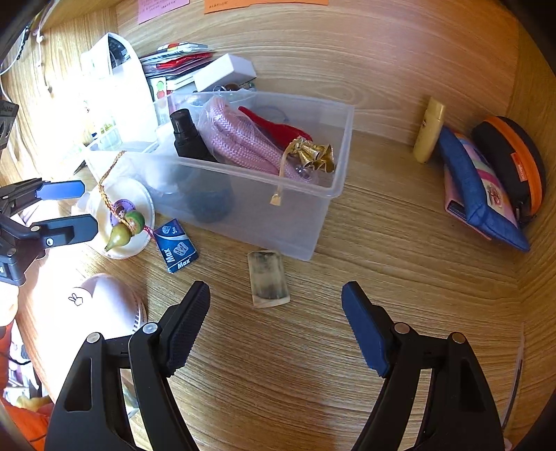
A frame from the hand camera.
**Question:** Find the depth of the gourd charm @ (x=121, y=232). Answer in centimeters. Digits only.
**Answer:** 13.1

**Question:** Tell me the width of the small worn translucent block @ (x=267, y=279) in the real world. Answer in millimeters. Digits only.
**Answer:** 24

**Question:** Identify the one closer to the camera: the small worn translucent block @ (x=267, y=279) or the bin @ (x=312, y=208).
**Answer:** bin

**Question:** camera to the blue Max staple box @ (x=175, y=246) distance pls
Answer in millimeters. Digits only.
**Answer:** 161

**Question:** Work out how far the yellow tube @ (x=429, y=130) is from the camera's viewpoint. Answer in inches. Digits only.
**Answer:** 8.4

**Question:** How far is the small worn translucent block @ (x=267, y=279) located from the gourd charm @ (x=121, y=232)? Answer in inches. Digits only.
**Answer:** 4.5

